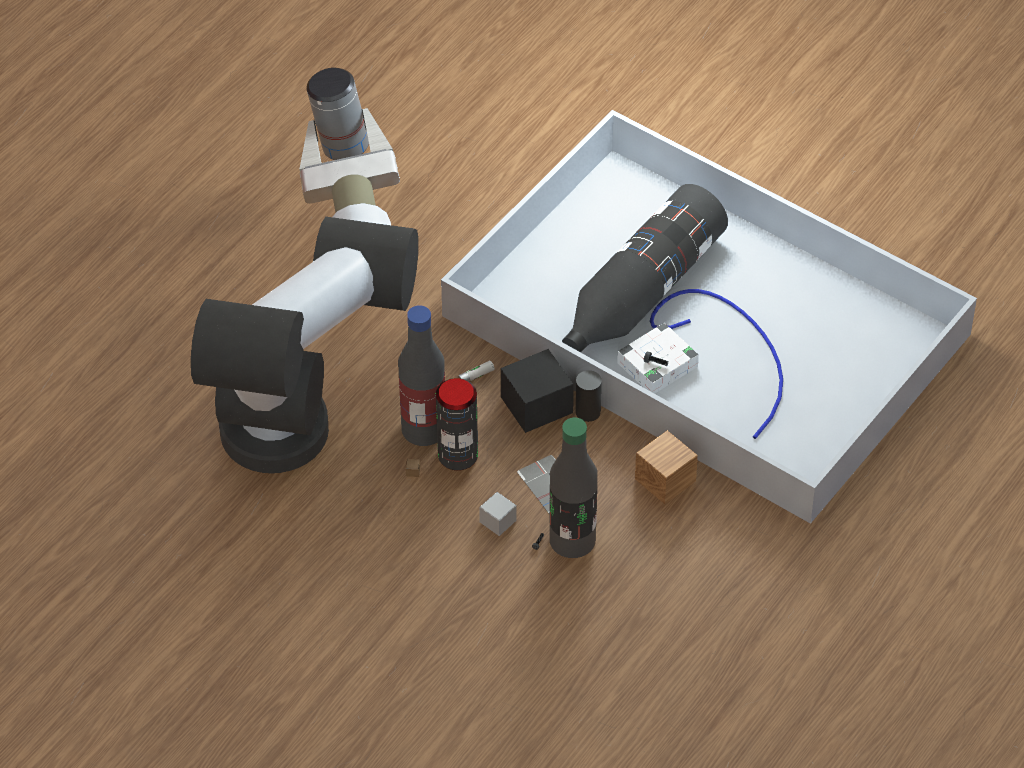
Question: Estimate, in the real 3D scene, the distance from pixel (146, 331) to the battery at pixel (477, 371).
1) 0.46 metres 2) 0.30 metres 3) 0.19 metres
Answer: 1

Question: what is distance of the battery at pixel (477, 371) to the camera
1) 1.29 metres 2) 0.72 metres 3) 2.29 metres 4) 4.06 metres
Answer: 4

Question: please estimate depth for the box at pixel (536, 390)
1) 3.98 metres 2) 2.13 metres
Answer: 1

